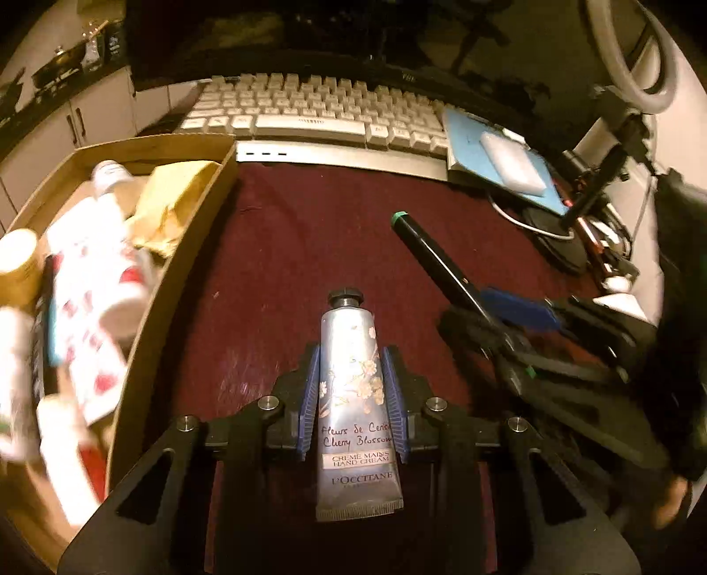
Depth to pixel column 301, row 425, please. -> Somewhere near 7.2 cm.
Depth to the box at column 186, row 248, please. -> Somewhere near 12.3 cm.
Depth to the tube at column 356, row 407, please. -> Somewhere near 9.0 cm.
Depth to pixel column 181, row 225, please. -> Somewhere near 13.6 cm.
